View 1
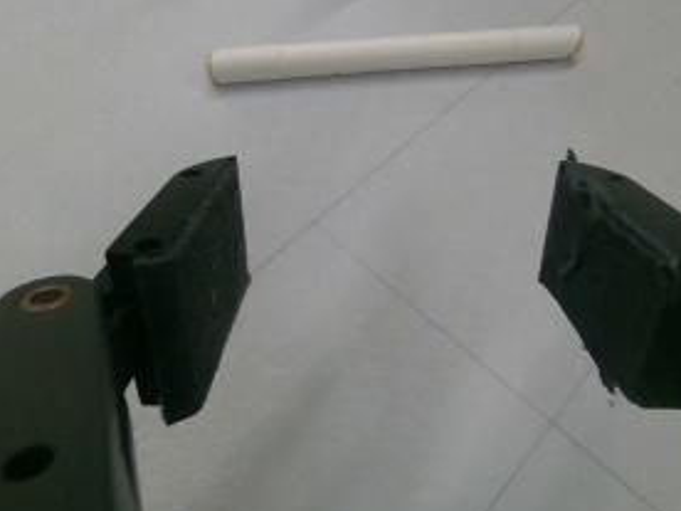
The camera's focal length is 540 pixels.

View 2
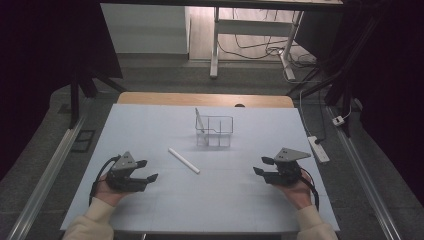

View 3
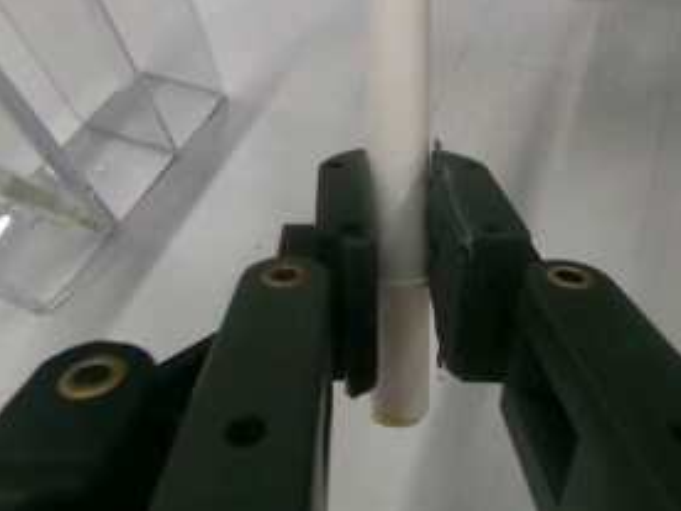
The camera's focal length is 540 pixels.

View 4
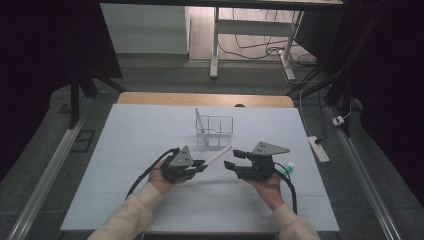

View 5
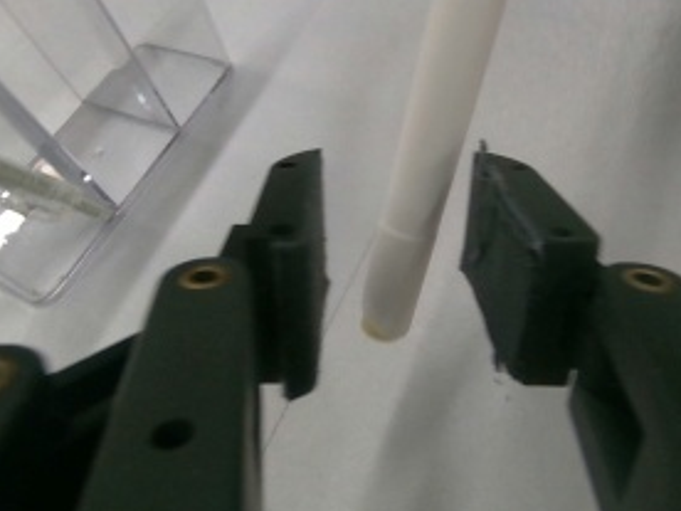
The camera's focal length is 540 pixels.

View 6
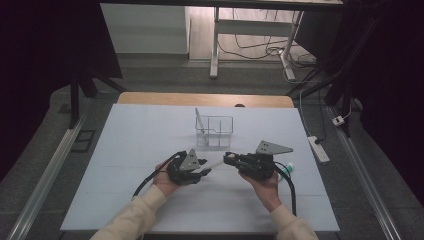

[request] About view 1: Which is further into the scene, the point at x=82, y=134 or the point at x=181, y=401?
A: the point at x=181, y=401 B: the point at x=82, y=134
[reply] B: the point at x=82, y=134
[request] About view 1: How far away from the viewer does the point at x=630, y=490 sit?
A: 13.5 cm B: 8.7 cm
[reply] A: 13.5 cm
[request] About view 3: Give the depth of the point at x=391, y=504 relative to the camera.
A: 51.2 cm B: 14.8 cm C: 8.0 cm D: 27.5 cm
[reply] B: 14.8 cm
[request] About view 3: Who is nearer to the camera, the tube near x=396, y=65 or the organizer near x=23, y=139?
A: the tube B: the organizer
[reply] A: the tube
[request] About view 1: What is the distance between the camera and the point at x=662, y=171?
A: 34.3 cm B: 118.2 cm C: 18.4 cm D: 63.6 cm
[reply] C: 18.4 cm
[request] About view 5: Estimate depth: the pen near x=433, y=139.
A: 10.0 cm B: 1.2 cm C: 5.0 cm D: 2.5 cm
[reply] A: 10.0 cm
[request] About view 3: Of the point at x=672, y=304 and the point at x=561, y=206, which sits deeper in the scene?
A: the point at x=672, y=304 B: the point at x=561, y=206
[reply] B: the point at x=561, y=206
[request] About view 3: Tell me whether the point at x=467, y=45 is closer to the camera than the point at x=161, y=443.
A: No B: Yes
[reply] A: No
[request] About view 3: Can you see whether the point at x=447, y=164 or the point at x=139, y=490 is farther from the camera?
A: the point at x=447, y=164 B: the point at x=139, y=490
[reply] A: the point at x=447, y=164
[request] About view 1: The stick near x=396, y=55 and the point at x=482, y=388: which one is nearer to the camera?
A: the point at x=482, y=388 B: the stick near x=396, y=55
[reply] A: the point at x=482, y=388
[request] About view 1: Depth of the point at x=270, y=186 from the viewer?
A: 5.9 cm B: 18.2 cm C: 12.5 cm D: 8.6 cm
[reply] B: 18.2 cm
